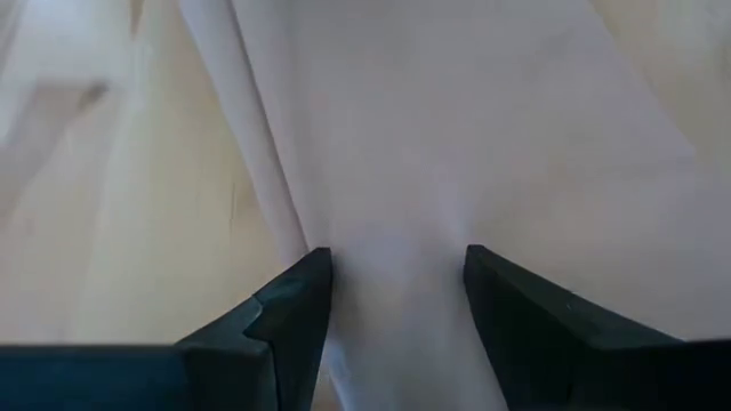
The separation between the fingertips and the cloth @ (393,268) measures 0.4 cm.
